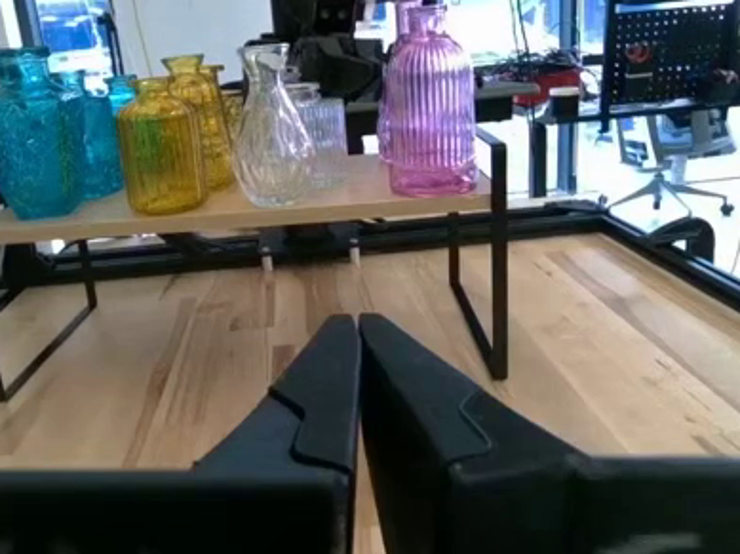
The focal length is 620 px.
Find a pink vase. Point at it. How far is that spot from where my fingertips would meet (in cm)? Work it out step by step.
Where the fingertips would meet: pixel (357, 339), depth ≈ 10.9 cm
Pink vase: pixel (428, 77), depth ≈ 42.5 cm
Forward = object depth - fingertip depth = 42.5 - 10.9 = 31.6 cm
Right of the fingertips ≈ 8.0 cm
Down from the fingertips ≈ -12.6 cm
Distance = sqrt(forward^2 + right^2 + down^2) = sqrt(31.6^2 + 8.0^2 + (-12.6)^2) = 34.9 cm
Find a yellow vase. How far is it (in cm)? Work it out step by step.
Position in the image: (158, 120)
Edge pixels: (152, 78), (168, 212)
Span in the image = sqrt((168 - 152)^2 + (212 - 78)^2) = 135 px
Actual span ≈ 10.4 cm
Depth = focal length * actual span / span in the image = 620 * 10.4 / 135 = 47.8 cm
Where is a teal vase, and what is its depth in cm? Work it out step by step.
Position in the image: (27, 117)
Edge pixels: (27, 48), (27, 217)
Span in the image = 217 - 48 = 169 px
Actual span ≈ 12.7 cm
Depth = focal length * actual span / span in the image = 620 * 12.7 / 169 = 46.6 cm
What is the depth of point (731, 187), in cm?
328.6
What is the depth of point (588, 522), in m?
0.04
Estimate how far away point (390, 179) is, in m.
0.47
